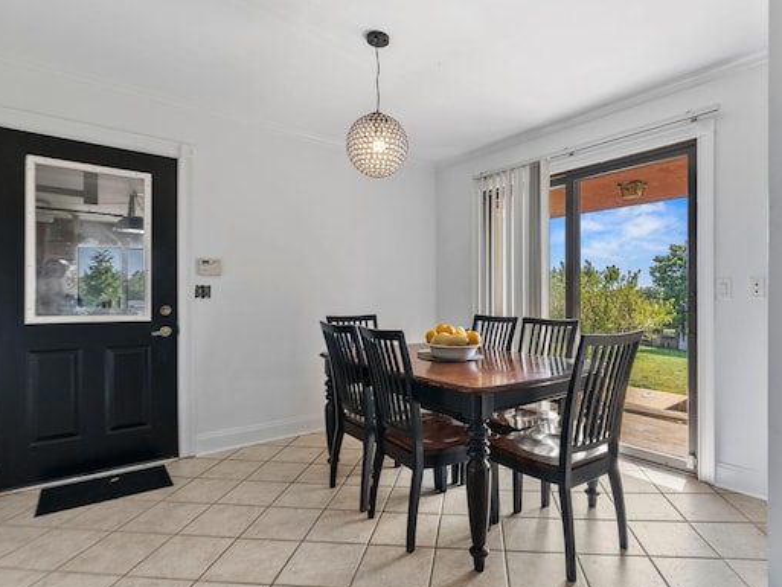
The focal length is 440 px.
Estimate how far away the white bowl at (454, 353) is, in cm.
240.2
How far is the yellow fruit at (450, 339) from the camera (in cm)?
241.2
